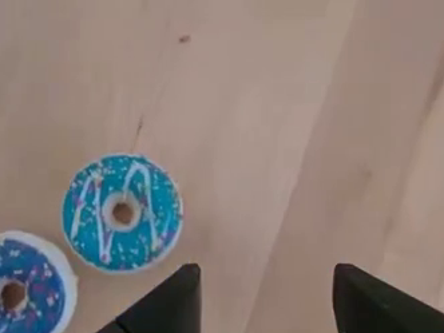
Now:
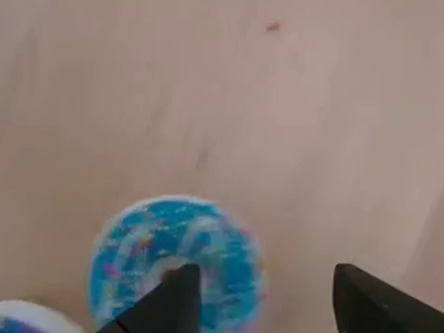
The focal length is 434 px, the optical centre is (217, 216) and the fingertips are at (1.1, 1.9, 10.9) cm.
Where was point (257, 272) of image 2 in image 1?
[175, 199]
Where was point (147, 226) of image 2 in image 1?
[101, 172]
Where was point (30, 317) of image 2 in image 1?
[24, 239]
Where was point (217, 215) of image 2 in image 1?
[147, 163]
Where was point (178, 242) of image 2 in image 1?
[122, 181]
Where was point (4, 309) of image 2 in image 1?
[7, 235]
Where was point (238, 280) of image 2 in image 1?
[162, 204]
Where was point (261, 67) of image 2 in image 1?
[177, 65]
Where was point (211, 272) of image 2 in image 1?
[143, 200]
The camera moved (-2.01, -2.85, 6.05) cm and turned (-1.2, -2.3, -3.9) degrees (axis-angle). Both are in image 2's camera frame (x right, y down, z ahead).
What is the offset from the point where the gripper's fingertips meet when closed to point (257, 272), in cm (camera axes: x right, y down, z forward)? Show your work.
Same point in image 1: (175, 199)
Lens distortion: small
Without the rotation = (175, 199) rotated by (1.2, 2.3, 3.9) degrees = (194, 188)
Parallax in y = 188 - 272 = -84 px
Pixels from centre = 188 - 216 = -28 px
Depth = (focal length * move down - pixels from centre * move ahead) / parallax = (434 * (-2.85) - (-28) * 6.05) / (-84) = (-1236.9 - (-169.4)) / (-84) = -1067.5 / (-84) = 12.7 cm
Right of the camera = (x - centre x) * depth / focal length = (257 - 217) * 12.7 / 434 = 1.2 cm
Down from the camera = (y - centre y) * depth / focal length = (272 - 216) * 12.7 / 434 = 1.6 cm
From the fingertips = (right, down, depth) - fingertips = (1.2, 1.6, 12.7) - (1.1, 1.9, 10.9) = (0.1, -0.3, 1.8) cm
Between the fingers? no
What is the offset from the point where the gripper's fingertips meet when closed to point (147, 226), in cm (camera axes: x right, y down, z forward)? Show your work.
Same point in image 1: (101, 172)
Lens distortion: small
Without the rotation = (101, 172) rotated by (1.2, 2.3, 3.9) degrees = (123, 156)
Parallax in y = 156 - 226 = -70 px
Pixels from centre = 156 - 216 = -60 px
Depth = (focal length * move down - pixels from centre * move ahead) / parallax = (434 * (-2.85) - (-60) * 6.05) / (-70) = (-1236.9 - (-363)) / (-70) = -873.9 / (-70) = 12.5 cm
Right of the camera = (x - centre x) * depth / focal length = (147 - 217) * 12.5 / 434 = -2.0 cm
Down from the camera = (y - centre y) * depth / focal length = (226 - 216) * 12.5 / 434 = 0.3 cm
From the fingertips = (right, down, depth) - fingertips = (-2.0, 0.3, 12.5) - (1.1, 1.9, 10.9) = (-3.1, -1.6, 1.6) cm
Between the fingers? no
